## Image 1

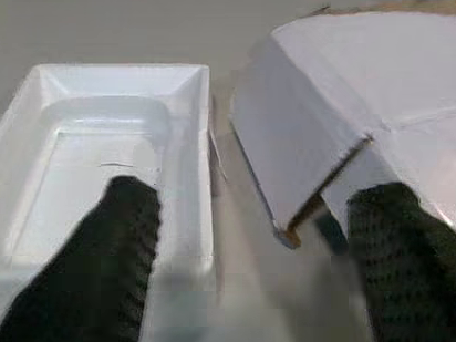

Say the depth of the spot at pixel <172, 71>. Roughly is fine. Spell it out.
twenty-four centimetres

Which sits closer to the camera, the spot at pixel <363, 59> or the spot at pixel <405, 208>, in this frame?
the spot at pixel <405, 208>

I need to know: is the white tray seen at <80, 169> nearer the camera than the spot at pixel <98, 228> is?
no

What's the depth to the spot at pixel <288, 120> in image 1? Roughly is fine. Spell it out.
eighteen centimetres

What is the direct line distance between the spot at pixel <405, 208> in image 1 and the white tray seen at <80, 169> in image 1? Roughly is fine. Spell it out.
seventeen centimetres

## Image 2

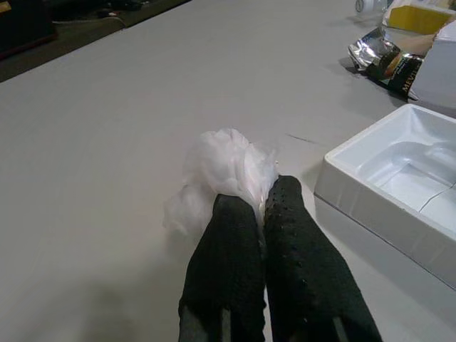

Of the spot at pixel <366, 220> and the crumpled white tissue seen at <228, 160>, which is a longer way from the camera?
the spot at pixel <366, 220>

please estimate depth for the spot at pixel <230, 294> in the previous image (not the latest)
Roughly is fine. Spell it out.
seventeen centimetres

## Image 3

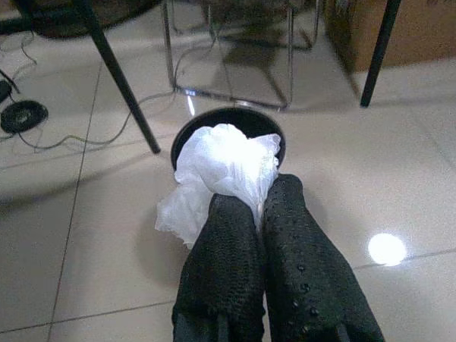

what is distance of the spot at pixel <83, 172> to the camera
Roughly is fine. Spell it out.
one hundred one centimetres

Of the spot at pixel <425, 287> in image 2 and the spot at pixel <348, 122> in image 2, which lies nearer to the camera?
the spot at pixel <425, 287> in image 2

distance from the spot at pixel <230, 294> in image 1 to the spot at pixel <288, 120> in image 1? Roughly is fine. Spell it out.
seven centimetres

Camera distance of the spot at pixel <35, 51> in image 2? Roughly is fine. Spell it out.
eighty-one centimetres

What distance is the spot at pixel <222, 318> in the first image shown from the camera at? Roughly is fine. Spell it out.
sixteen centimetres

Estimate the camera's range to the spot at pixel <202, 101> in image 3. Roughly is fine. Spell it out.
one hundred fourteen centimetres

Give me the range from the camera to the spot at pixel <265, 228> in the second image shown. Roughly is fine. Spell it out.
seven centimetres

